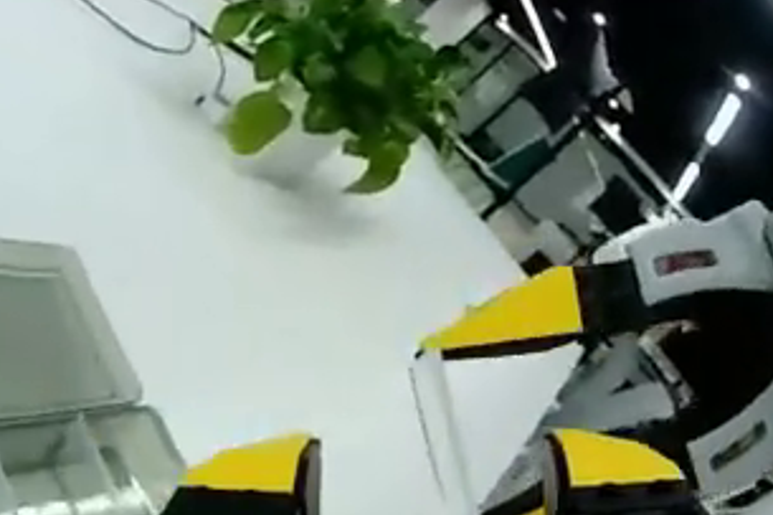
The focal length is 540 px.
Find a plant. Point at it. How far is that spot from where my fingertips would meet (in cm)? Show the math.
Where the fingertips would meet: at (442, 454), depth ≈ 11.6 cm
Plant: at (328, 41), depth ≈ 62.3 cm
Forward = object depth - fingertip depth = 62.3 - 11.6 = 50.7 cm
Right of the fingertips ≈ -12.4 cm
Down from the fingertips ≈ -25.4 cm
Total distance = √(forward² + right² + down²) = √(50.7² + (-12.4)² + (-25.4)²) = 58.0 cm
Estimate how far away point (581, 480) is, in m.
0.081
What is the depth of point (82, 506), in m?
0.200
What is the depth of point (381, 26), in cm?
64.6
